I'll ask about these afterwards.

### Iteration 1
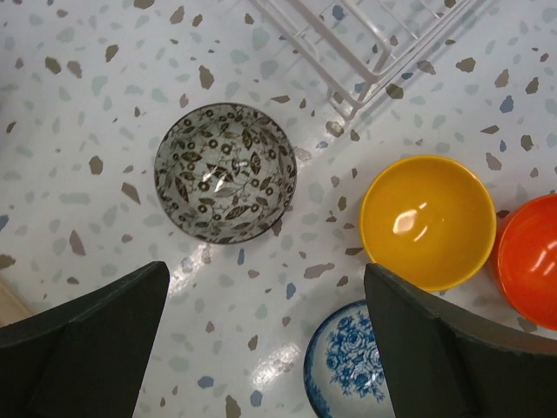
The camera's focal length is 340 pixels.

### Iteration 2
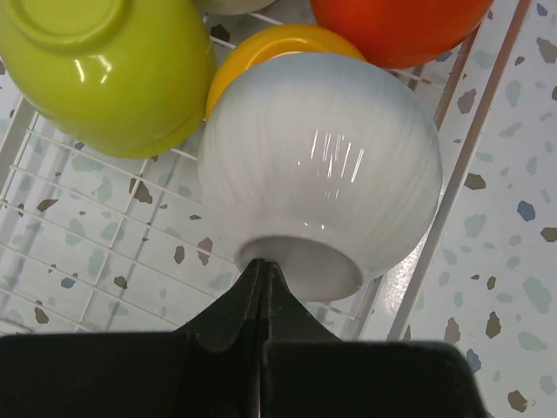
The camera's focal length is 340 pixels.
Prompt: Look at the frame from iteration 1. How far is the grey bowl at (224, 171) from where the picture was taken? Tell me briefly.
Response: Around 12.9 in.

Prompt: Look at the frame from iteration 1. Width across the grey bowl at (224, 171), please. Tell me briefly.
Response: Something like 4.6 in.

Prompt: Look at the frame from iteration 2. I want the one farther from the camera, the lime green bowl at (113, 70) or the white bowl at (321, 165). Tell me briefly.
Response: The farther one is the lime green bowl.

